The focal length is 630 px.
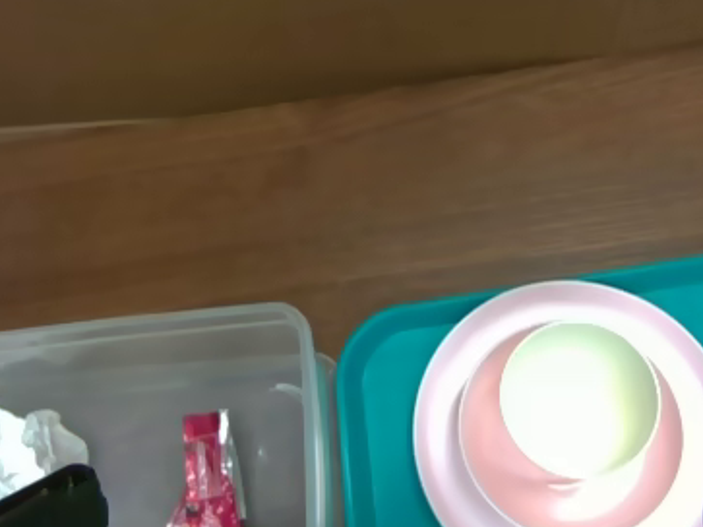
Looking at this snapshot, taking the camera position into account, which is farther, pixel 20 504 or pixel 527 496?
pixel 527 496

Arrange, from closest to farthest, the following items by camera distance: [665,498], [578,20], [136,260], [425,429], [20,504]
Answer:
[20,504], [665,498], [425,429], [578,20], [136,260]

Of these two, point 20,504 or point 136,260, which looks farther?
point 136,260

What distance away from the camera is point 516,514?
0.330 metres

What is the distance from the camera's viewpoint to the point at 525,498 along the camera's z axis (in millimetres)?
339

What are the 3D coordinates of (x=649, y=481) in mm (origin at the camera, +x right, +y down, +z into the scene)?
(165, 121, 331)

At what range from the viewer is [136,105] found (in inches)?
22.00

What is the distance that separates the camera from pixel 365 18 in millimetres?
455

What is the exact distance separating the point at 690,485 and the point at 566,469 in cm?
10.7

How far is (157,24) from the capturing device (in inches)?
18.54

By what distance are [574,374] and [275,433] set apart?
0.671 feet

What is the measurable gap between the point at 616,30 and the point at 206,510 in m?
0.437

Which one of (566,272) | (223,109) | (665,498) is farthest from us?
(223,109)

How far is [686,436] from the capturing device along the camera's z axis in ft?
1.116

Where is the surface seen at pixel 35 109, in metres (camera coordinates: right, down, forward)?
(-0.275, -0.135, 0.579)

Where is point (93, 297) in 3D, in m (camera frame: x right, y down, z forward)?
(-0.192, 0.026, 0.489)

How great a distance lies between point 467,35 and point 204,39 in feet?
0.643

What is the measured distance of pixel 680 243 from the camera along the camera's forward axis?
0.410 m

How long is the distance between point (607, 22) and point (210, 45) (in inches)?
11.66

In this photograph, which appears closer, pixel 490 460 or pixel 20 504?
pixel 20 504

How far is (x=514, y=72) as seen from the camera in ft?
1.624

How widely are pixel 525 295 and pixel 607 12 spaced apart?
0.732 feet

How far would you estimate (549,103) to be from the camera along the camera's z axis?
477 millimetres
